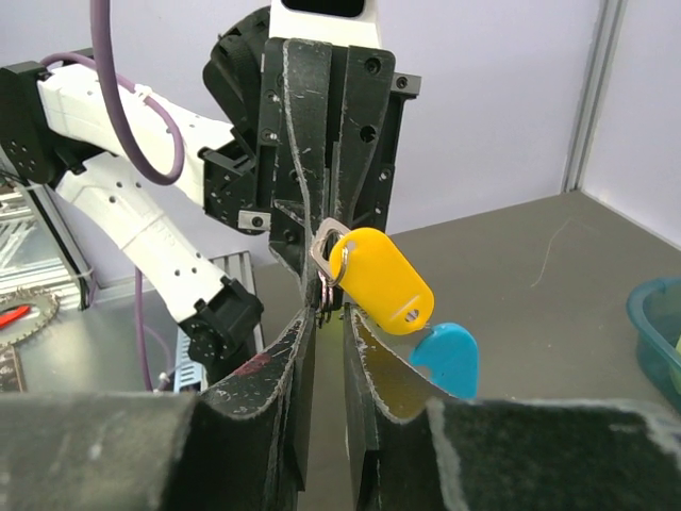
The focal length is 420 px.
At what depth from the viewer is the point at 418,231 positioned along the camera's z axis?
32.47 inches

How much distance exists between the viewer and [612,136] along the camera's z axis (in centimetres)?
80.9

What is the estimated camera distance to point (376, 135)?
7.18 inches

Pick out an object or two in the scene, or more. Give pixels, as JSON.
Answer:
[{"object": "blue tag", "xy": [450, 358]}, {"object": "keyring", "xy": [326, 292]}]

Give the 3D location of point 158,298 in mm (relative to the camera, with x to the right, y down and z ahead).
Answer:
(-324, 70, 739)

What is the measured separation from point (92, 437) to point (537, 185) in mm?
1010

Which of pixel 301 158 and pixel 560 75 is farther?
pixel 560 75

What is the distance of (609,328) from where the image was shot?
577 millimetres

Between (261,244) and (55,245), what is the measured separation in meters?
0.350

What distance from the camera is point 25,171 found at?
1.344 feet

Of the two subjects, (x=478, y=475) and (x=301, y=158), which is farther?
(x=301, y=158)

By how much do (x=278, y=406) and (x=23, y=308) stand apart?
2.846 feet

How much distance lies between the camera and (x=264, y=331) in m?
0.648

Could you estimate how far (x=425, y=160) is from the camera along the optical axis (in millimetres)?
809

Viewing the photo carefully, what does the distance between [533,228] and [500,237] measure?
74 millimetres

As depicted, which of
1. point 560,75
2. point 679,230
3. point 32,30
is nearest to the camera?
point 32,30

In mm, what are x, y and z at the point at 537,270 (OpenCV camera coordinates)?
(329, 20, 691)

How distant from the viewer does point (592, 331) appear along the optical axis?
57.5cm
